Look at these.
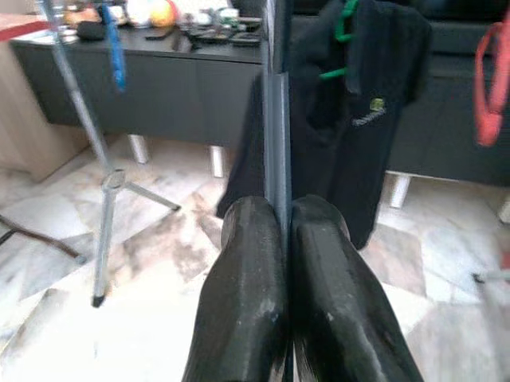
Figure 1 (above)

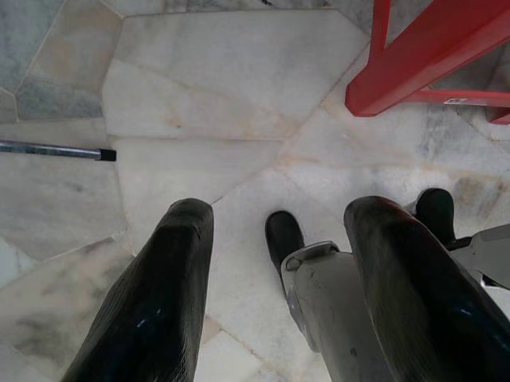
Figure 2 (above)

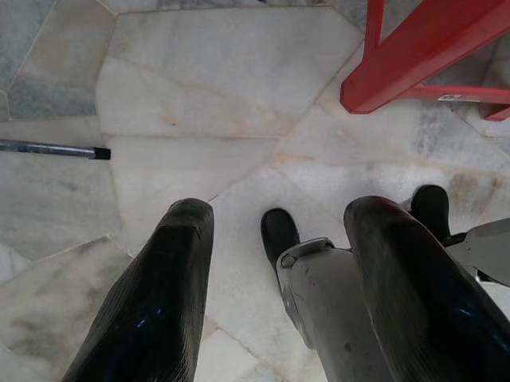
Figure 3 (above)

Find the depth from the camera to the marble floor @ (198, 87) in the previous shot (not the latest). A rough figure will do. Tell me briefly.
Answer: Around 63 cm.
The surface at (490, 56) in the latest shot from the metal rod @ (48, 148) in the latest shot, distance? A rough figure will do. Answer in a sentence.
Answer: They're about 88 cm apart.
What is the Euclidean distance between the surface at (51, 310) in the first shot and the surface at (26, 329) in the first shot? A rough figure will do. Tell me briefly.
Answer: roughly 7 cm
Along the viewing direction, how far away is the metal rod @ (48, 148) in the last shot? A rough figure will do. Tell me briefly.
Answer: Looks like 62 cm.
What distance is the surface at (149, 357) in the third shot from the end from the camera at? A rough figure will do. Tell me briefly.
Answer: Roughly 82 cm.
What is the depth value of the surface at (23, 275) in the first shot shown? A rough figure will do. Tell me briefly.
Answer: 102 cm, roughly.
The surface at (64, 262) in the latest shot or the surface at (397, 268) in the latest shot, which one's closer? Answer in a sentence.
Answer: That would be the surface at (397, 268) in the latest shot.
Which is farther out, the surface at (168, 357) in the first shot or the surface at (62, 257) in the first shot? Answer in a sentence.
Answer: The more distant is the surface at (62, 257) in the first shot.
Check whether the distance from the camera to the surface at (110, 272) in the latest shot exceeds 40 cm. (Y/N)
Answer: Y
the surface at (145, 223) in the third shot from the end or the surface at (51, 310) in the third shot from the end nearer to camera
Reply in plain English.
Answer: the surface at (51, 310) in the third shot from the end
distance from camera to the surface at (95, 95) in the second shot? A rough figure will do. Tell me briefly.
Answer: Around 63 cm.
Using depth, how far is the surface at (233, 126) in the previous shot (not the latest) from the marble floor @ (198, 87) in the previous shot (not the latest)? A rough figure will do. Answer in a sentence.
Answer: My estimate is 10 cm.
